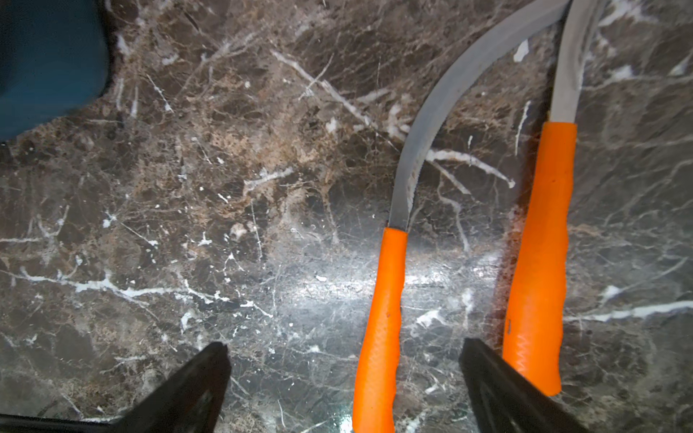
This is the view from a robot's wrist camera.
Given the gripper's current pointing direction, how far ahead of the fingertips is the orange sickle handle at (532, 337) in inches?
Answer:
Roughly 1.3 in
Determine the left-right offset of the orange sickle handle at (532, 337) from the fingertips. (in inches)
Answer:
Right by 4.2 in
